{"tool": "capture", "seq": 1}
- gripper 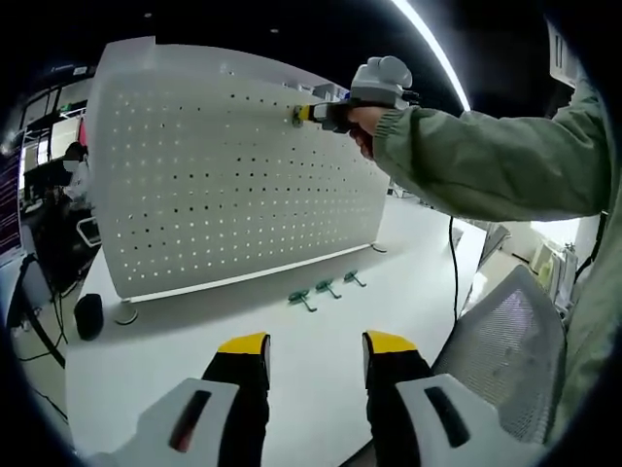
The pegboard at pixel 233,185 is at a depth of 0.308 metres.
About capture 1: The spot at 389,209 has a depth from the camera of 1.316 metres.
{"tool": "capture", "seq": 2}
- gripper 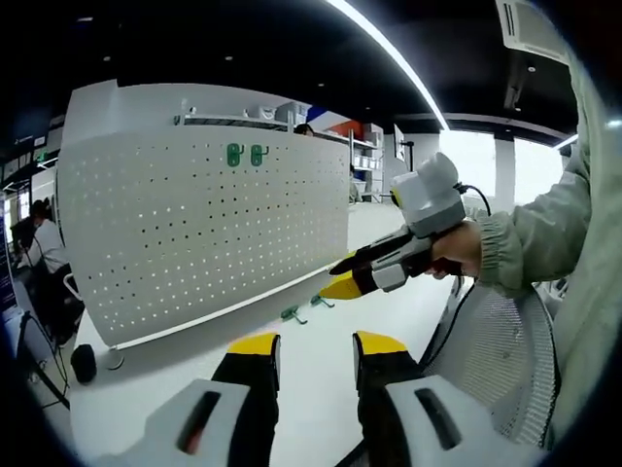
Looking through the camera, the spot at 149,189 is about 0.241 metres away.
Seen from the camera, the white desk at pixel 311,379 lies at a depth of 0.243 metres.
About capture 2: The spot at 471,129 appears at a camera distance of 3.762 metres.
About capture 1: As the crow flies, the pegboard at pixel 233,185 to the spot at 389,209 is 1.197 metres.
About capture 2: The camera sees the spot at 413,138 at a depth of 4.980 metres.
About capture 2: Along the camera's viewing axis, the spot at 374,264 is 0.205 metres out.
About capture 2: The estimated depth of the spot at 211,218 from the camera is 0.336 metres.
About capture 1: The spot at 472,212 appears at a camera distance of 0.159 metres.
